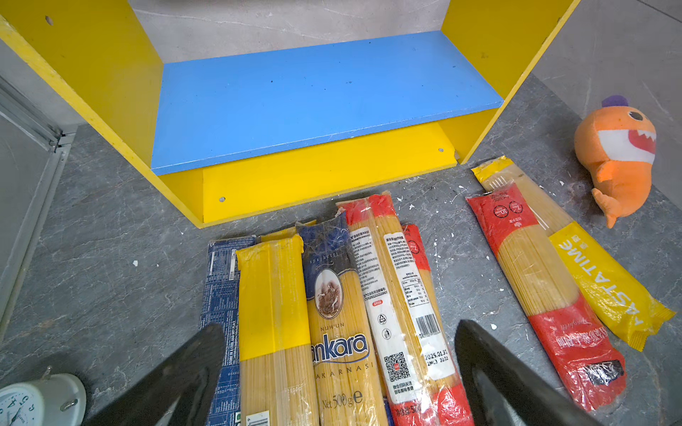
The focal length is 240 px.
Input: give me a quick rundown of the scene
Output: Several packs of long dry pasta lie on a grey floor in front of a yellow and blue shelf unit, with two more packs off to the right. An orange plush toy sits at the upper right and part of a round dial gauge shows at the lower left. Dark gripper fingers come in from the bottom edge.
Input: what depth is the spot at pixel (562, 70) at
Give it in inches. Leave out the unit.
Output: 24.9
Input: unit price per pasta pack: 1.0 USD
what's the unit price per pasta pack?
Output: 1.0 USD
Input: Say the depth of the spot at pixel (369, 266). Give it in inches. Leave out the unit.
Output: 12.7
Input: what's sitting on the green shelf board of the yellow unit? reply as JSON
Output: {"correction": "the shelf board is blue, not green", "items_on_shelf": []}
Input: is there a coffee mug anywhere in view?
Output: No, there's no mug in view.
